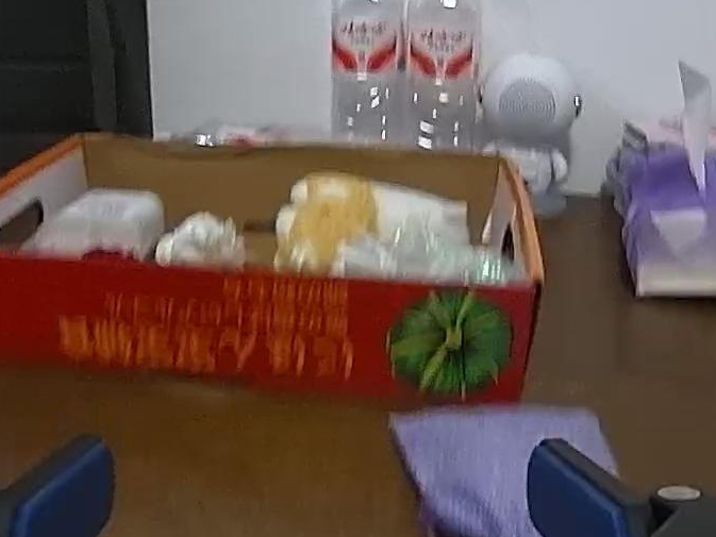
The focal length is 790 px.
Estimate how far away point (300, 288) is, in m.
0.36
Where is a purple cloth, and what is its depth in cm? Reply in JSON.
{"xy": [493, 497], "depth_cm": 26.4}
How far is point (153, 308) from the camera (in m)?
0.38
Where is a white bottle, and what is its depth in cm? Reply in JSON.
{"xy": [104, 225], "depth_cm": 49.3}
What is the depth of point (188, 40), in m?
0.71
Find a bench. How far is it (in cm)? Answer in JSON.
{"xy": [216, 454], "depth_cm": 34.8}
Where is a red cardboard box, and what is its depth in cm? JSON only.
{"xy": [237, 332], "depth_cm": 37.9}
